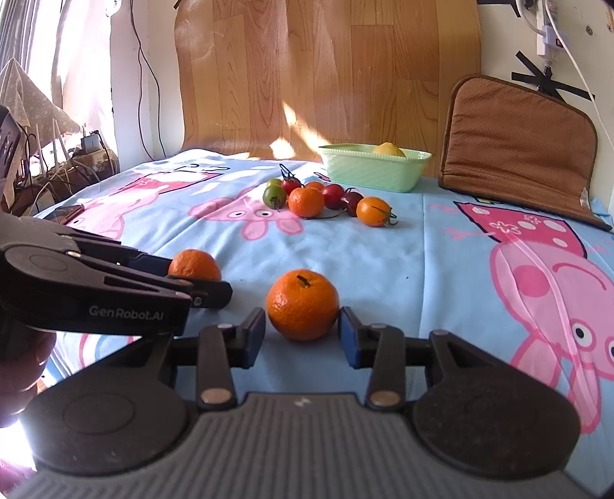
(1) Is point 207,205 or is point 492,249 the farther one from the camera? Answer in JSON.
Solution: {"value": "point 207,205"}
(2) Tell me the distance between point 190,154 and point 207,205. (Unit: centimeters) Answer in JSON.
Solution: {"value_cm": 40.2}
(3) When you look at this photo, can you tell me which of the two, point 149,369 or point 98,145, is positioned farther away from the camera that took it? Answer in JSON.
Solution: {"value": "point 98,145"}
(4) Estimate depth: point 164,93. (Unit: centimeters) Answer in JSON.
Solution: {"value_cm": 70.3}
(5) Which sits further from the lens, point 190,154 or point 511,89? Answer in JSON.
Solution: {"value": "point 190,154"}
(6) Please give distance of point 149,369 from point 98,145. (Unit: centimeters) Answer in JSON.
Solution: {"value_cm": 84.6}
